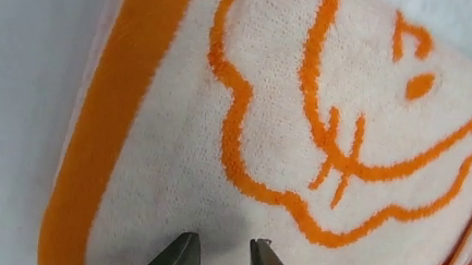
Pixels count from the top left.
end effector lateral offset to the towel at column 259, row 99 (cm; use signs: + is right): 1
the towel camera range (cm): 14
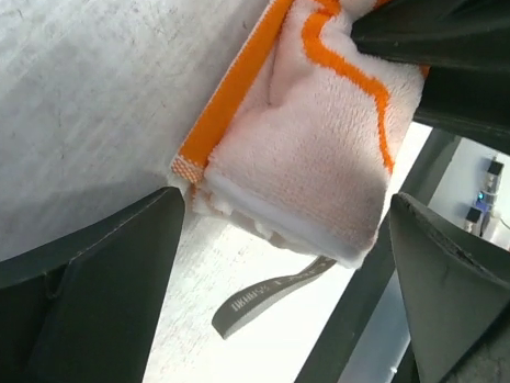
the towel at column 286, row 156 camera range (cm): 13
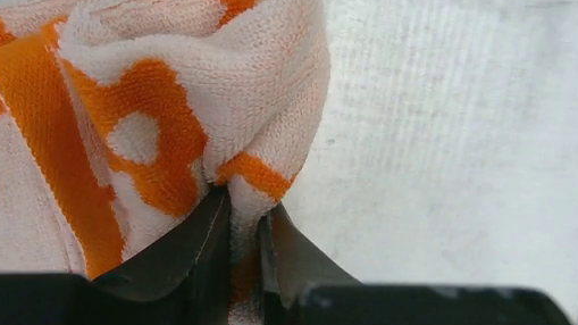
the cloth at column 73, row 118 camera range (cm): 12
